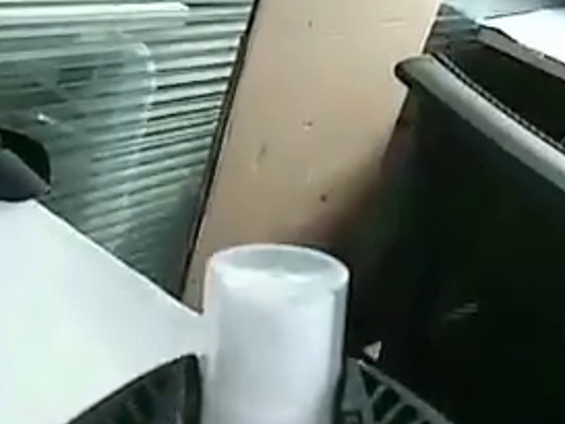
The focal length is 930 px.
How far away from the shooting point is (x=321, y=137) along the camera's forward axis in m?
1.17

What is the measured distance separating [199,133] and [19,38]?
0.31 metres

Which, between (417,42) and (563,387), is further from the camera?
(417,42)

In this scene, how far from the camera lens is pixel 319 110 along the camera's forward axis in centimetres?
113.7

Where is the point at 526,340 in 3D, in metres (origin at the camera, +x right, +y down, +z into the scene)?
(0.139, 0.073, 0.528)

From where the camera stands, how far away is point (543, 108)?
4.500ft

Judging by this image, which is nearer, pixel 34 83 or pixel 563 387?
pixel 563 387

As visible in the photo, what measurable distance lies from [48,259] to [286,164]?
0.60 meters

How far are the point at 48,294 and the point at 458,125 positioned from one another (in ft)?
0.81

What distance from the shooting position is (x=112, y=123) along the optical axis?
1.04m

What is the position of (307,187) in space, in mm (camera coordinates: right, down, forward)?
(32, -32, 1202)

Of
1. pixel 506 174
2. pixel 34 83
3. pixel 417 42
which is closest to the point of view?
pixel 506 174

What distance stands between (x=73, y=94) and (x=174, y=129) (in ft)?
0.54

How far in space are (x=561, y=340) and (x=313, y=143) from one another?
0.68 m

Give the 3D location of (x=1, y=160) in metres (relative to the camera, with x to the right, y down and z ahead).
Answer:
(-0.175, -0.032, 0.587)

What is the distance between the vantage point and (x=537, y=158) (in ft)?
1.51

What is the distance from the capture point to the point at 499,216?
0.51m

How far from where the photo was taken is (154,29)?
3.318 ft

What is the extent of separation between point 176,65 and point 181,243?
9.90 inches

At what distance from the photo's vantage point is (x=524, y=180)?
0.47m

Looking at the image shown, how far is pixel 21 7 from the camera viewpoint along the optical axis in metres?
0.87

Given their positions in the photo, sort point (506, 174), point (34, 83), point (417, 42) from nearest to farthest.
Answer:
point (506, 174) → point (34, 83) → point (417, 42)
